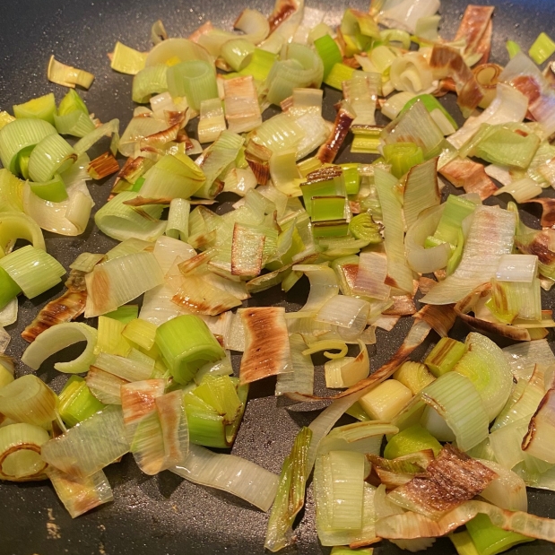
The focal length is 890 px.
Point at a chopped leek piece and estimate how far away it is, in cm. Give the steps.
Pixel: (290, 493)
Edges: (273, 551), (307, 428)
Size in pixels = √((307 − 273)² + (551 − 428)²) = 128 px
Physical size ≈ 3.7 cm
Distance from the camera = focal length × physical size / size in pixels = 890 × 3.7 / 128 = 25.7 cm
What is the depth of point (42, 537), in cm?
25.0
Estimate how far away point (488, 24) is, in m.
0.386
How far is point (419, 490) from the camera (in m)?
0.246
